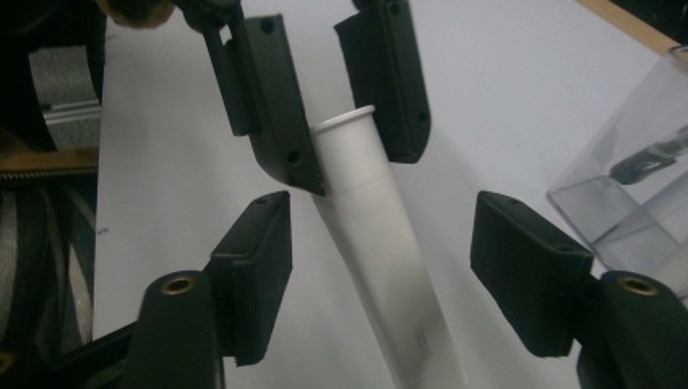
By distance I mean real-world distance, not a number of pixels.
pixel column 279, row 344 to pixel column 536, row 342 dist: 0.116 m
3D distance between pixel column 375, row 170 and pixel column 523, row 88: 0.264 m
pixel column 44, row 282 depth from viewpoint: 0.201 m
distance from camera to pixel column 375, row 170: 0.097 m
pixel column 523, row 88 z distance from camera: 0.300 m
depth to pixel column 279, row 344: 0.160 m
